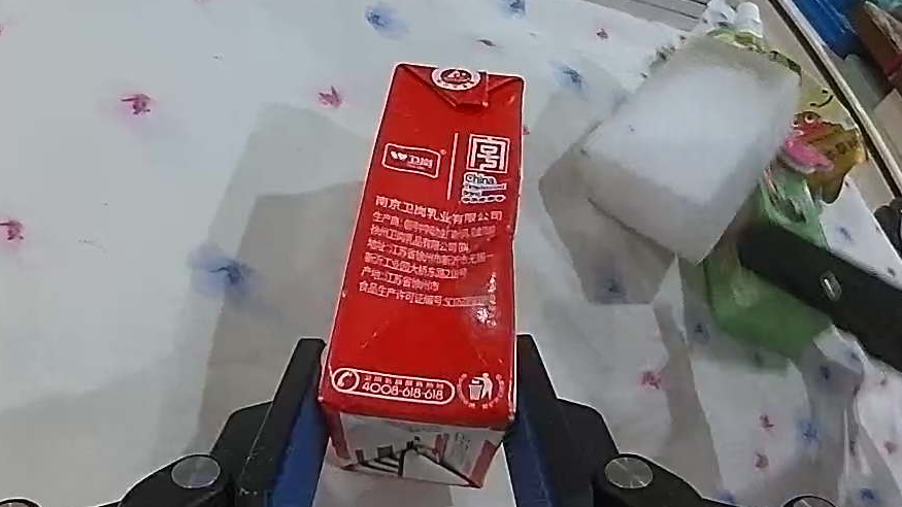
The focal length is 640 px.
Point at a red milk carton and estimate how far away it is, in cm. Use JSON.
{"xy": [419, 361], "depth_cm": 10.7}
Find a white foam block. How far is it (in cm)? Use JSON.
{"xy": [676, 161], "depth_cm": 18.2}
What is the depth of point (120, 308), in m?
0.130
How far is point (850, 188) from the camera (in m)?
0.302
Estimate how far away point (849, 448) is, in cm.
18.7
